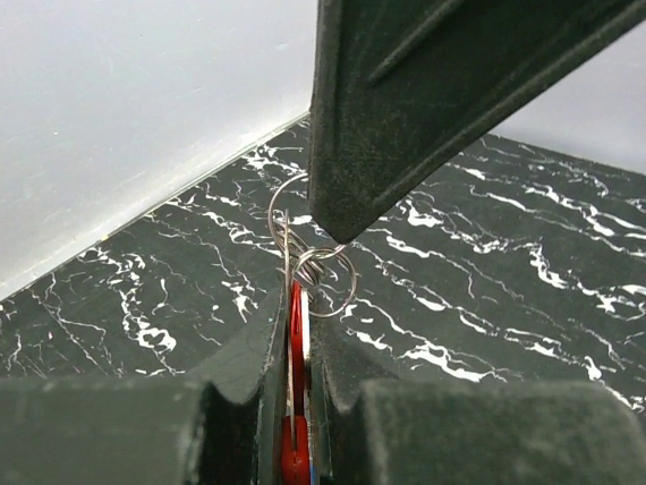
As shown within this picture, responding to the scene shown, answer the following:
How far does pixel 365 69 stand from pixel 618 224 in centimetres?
52.1

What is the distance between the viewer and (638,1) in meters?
0.07

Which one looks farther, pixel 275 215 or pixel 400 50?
pixel 275 215

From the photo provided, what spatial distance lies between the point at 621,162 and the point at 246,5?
554 mm

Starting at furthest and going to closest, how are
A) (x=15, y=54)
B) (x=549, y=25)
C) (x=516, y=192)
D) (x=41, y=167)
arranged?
(x=516, y=192), (x=41, y=167), (x=15, y=54), (x=549, y=25)

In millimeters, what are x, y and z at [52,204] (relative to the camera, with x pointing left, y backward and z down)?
(312, -496, -44)

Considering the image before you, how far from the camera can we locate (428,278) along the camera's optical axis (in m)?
0.46

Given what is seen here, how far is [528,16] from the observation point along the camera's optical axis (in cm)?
8.3

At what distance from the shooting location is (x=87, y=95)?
0.49 metres

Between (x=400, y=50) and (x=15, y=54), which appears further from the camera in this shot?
(x=15, y=54)

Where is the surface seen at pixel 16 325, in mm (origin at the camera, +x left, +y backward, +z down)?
(312, -433, 85)

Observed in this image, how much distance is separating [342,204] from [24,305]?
19.04 inches

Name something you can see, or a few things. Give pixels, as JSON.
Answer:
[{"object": "red-and-whitish oval keyring", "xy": [296, 308]}]

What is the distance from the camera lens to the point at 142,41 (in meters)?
0.52

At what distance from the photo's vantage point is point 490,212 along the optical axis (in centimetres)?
53.0

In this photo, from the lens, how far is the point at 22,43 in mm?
423

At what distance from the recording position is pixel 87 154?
0.51 m

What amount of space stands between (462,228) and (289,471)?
456mm
